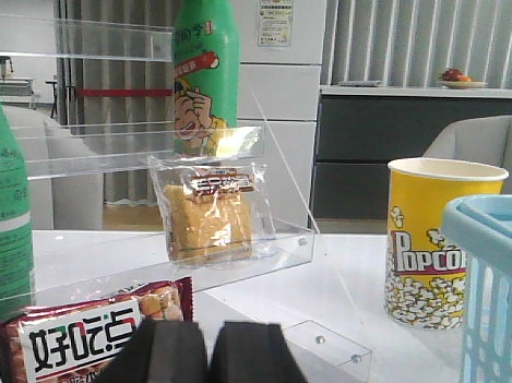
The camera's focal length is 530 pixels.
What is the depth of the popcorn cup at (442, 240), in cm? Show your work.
True size ~ 20.1 cm
Edges: (436, 329), (448, 159)
Size in the image = sqrt((448 - 436)**2 + (329 - 159)**2) = 170 px
Distance = focal length * true size / size in the image = 530 * 20.1 / 170 = 62.7 cm
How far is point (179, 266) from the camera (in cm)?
44.2
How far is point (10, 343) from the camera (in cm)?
32.1
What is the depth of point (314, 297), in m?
0.691
